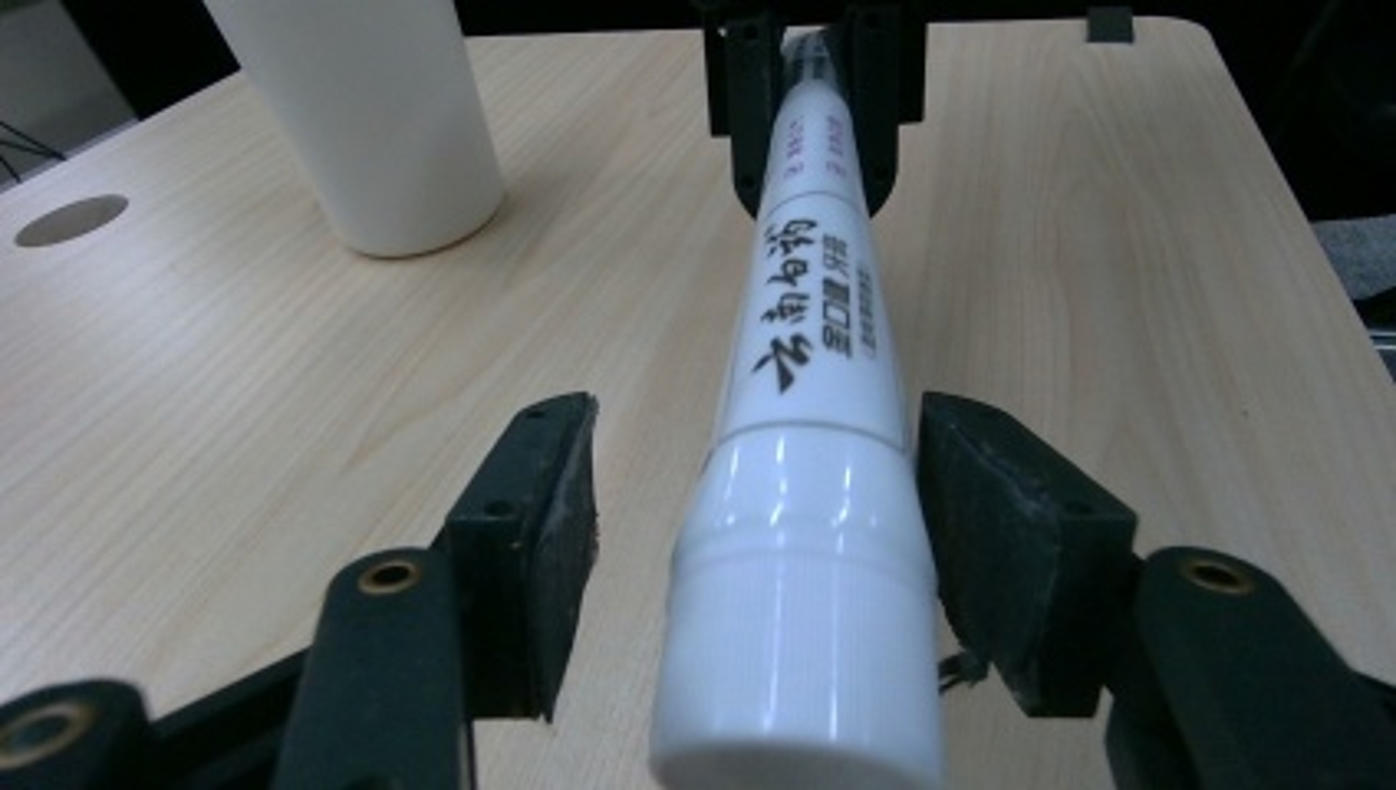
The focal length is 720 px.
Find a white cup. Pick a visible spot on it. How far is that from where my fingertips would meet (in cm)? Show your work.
Where the fingertips would meet: pixel (758, 443), depth ≈ 11.4 cm
White cup: pixel (357, 64), depth ≈ 22.5 cm
Ahead = object depth − fingertip depth = 22.5 − 11.4 = 11.1 cm
Right of the fingertips ≈ -11.8 cm
Down from the fingertips ≈ -11.3 cm
Distance = √(ahead² + right² + down²) = √(11.1² + (-11.8)² + (-11.3)²) = 19.8 cm
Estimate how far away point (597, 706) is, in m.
0.142
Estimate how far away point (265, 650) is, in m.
0.160
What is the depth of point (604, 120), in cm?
35.4
